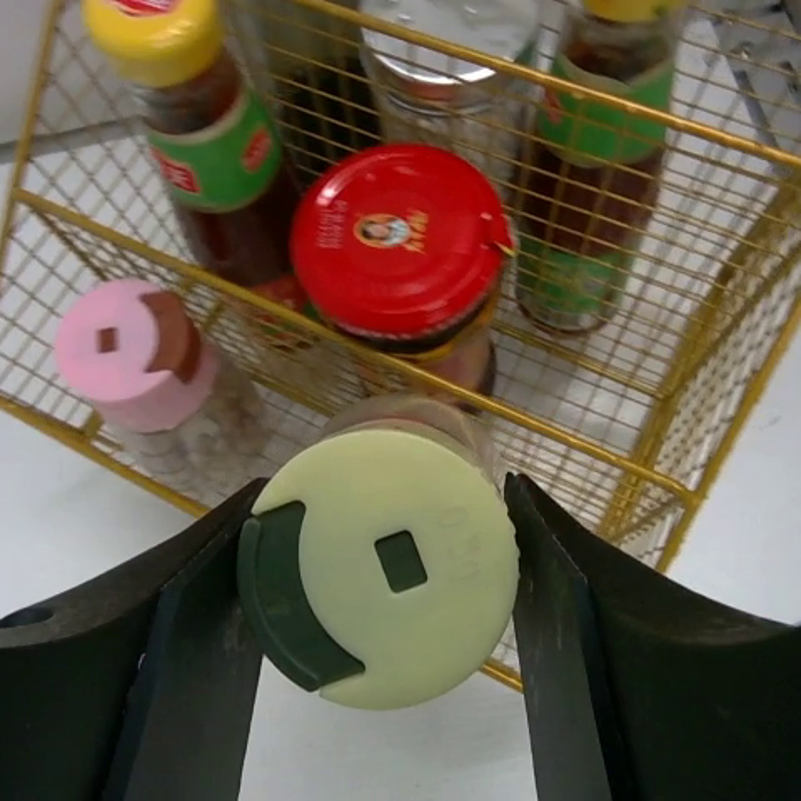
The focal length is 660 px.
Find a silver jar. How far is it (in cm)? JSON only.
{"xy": [459, 107], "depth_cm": 20.9}
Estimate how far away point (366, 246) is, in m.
0.201
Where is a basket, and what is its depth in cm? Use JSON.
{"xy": [623, 418], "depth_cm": 35.1}
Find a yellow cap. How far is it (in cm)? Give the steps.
Pixel: (159, 42)
Endpoints: (95, 44), (222, 44)
Size in pixels = 222 - 95 = 127 px
Physical size ≈ 3.1 cm
Depth = focal length · physical size / size in pixels = 660 · 3.1 / 127 = 16.1 cm
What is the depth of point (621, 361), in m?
0.356
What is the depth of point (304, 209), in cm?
20.9
